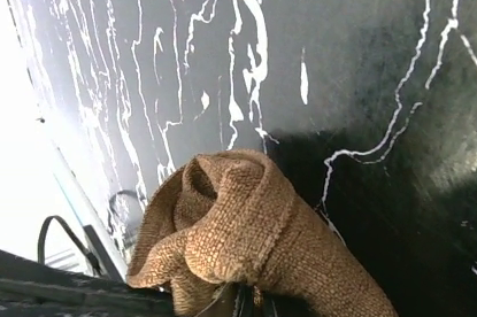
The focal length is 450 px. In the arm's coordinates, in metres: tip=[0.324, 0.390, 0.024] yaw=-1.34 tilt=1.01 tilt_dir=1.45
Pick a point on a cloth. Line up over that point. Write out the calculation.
Cloth: pixel (228, 219)
Going straight down, the gripper lands at: (254, 269)
Offset right in the picture ≈ 0.023 m, after correcting for the viewing angle (in raw pixels, the point is left of the landing spot)
Offset up in the picture ≈ 0.041 m
Picture right, in the arm's axes = (cos(yaw), sin(yaw)) = (cos(-1.34), sin(-1.34)) = (0.229, -0.973)
Picture up, in the arm's axes = (-sin(yaw), cos(yaw)) = (0.973, 0.229)
Move = offset right × picture right + offset up × picture up = 0.023 × (0.229, -0.973) + 0.041 × (0.973, 0.229) = (0.045, -0.013) m
Goal = tip + move = (0.324, 0.390) + (0.045, -0.013) = (0.369, 0.377) m
Distance to move = √(0.045² + (-0.013)²) = 0.047 m
Lined up before the move (within 0.02 m)? 0.047 ≥ 0.02, so no
